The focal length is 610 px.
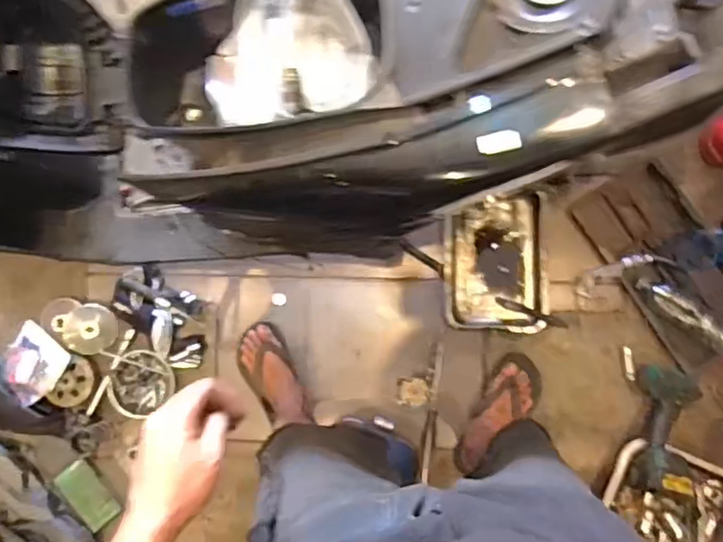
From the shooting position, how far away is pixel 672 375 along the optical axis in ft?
4.410

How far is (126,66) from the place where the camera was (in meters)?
0.789

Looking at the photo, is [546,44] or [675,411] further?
[675,411]

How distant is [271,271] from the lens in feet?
4.700

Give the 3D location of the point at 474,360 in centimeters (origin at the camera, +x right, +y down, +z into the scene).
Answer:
(25.7, 20.4, 138.3)

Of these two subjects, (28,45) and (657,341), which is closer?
(28,45)

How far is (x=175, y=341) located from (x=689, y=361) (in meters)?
1.162

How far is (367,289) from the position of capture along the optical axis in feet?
4.650

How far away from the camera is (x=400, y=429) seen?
1394 millimetres

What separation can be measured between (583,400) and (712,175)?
661mm

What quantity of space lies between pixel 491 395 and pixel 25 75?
3.527ft

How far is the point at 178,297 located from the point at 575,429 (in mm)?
950

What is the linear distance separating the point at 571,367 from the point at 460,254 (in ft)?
1.144

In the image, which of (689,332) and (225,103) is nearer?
(225,103)

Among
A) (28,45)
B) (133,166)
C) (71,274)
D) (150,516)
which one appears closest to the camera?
(150,516)

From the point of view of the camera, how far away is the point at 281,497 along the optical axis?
26.17 inches

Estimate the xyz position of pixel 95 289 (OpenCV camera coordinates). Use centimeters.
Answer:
(-63.6, 4.4, 145.4)

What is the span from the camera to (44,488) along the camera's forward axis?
1.429 m

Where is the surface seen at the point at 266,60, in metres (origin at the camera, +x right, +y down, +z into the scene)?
(-0.116, -0.257, 0.742)

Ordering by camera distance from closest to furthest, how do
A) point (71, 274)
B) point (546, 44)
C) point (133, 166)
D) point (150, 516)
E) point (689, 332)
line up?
point (150, 516)
point (546, 44)
point (133, 166)
point (689, 332)
point (71, 274)

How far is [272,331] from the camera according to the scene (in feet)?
4.674

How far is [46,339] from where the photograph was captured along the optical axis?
4.722ft

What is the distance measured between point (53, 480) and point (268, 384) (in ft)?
1.933
